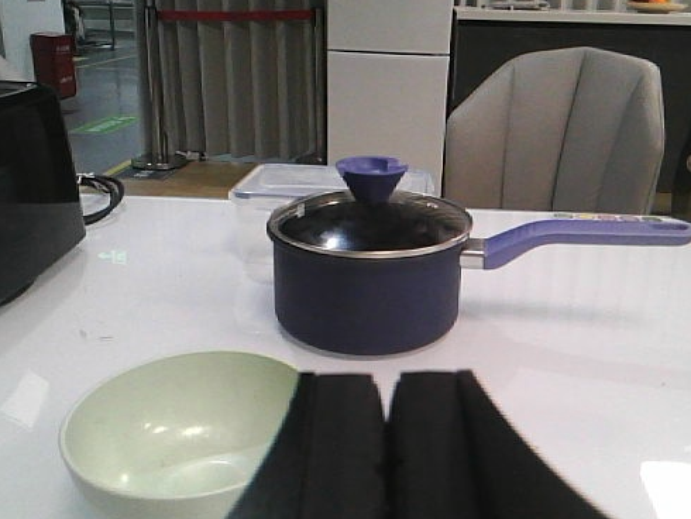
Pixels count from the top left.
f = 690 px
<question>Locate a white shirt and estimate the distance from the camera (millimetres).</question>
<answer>I don't see any white shirt in this image.</answer>
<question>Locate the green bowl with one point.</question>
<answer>(175, 442)</answer>
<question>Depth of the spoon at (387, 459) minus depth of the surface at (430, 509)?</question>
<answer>I can't spot any spoon.</answer>
